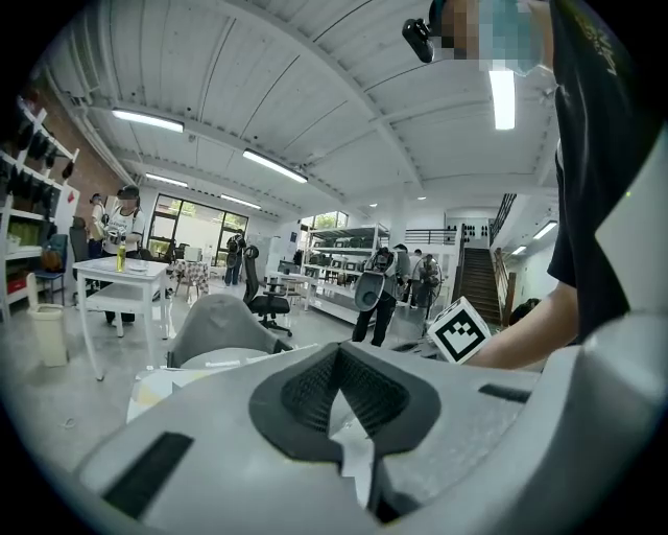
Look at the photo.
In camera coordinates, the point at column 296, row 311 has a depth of 3.15 m.
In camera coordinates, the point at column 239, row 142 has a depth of 2.02 m.
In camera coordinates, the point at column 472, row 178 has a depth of 2.01 m.
